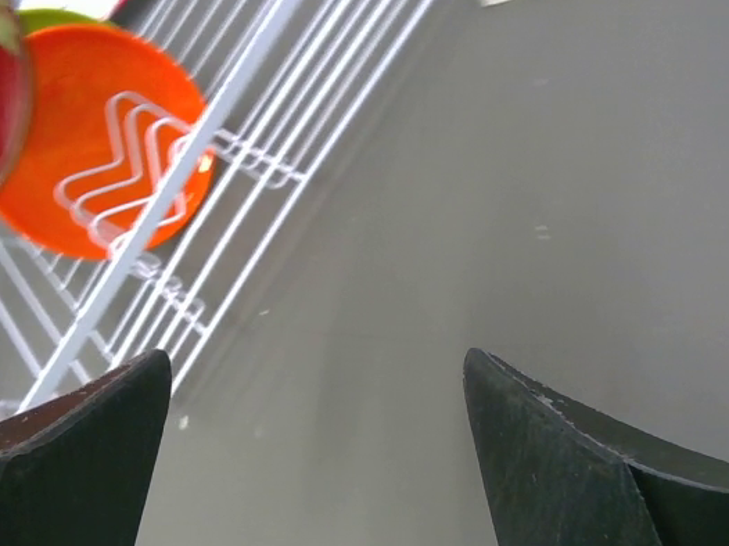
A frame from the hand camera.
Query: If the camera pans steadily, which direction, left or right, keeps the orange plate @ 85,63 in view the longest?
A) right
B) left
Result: B) left
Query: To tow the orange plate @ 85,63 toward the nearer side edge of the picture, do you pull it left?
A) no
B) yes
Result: B) yes
